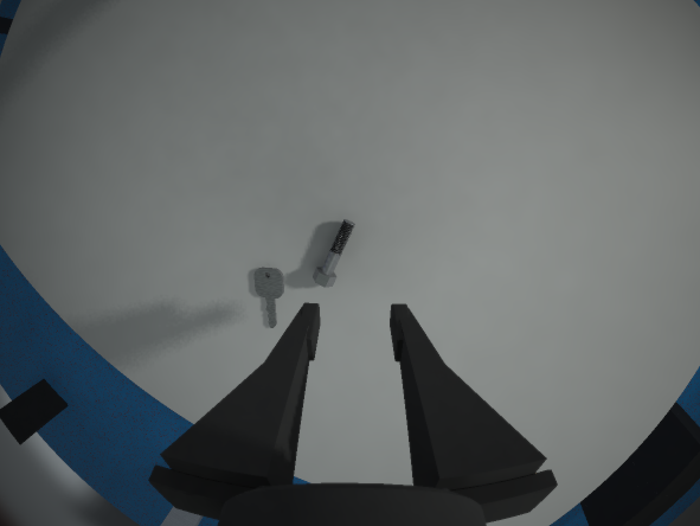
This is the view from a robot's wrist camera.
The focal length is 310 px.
Need to know if point x=179, y=276 is further from the camera than the bolt at x=338, y=249.
yes

Need to know if the key at x=269, y=289 is further from the camera than point x=518, y=179.
yes

Need to know if point x=192, y=213 is further from the camera than point x=548, y=249.
yes

Work out how far point x=168, y=215 is from the camera's viewpoint. Answer in millimetres.
210 mm

depth from camera for point x=454, y=292
Answer in millimetres.
192 mm

What's the camera's distance to point x=432, y=305? Answer in millimetres.
196 mm

